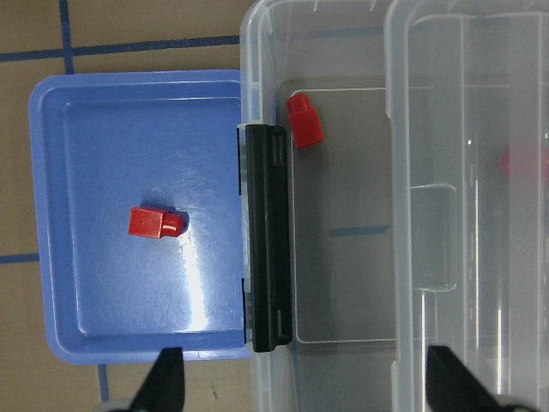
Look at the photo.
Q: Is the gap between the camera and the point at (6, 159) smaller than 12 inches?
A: No
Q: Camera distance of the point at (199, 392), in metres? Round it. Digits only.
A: 0.50
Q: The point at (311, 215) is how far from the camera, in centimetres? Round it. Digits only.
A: 48
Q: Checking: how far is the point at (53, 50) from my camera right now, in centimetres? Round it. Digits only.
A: 47
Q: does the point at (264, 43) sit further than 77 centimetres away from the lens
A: No
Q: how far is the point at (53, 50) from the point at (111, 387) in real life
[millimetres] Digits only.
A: 416
